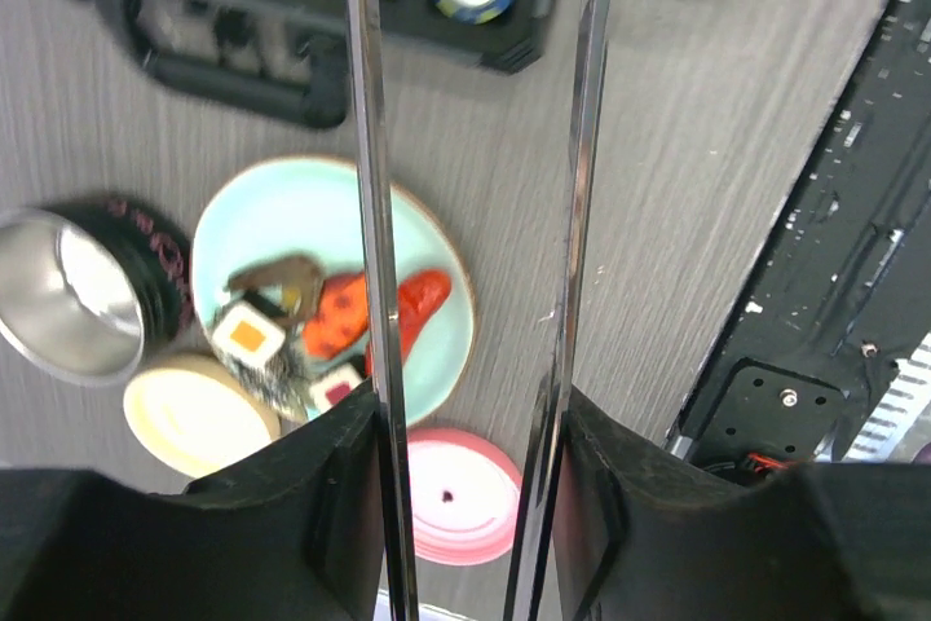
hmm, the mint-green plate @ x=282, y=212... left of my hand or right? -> Left.
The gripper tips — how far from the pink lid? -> 11.7 inches.
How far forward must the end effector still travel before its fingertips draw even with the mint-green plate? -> 7.6 inches.
